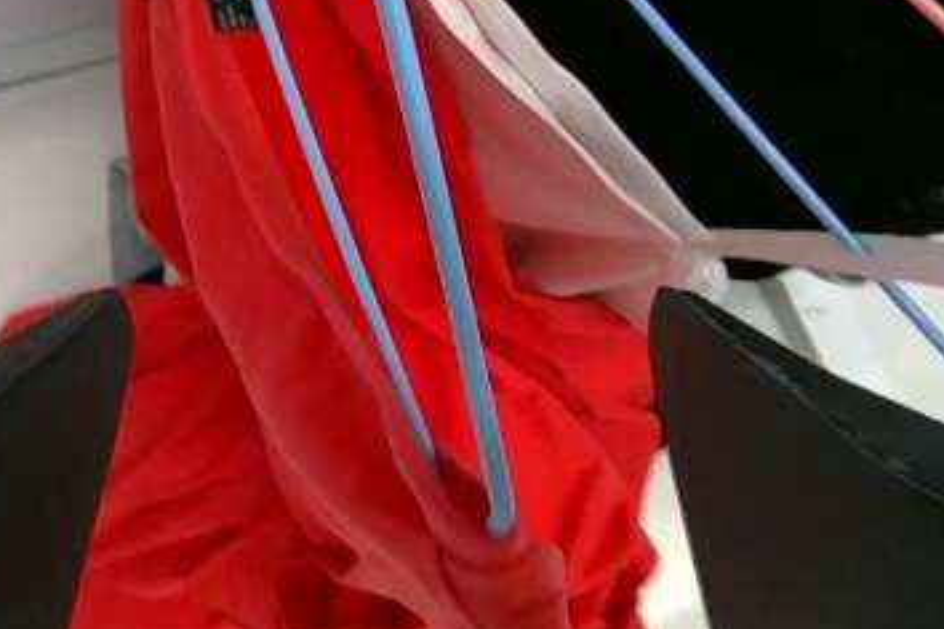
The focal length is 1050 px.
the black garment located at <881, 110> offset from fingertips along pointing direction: 12.1 cm
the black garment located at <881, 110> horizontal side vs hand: Right
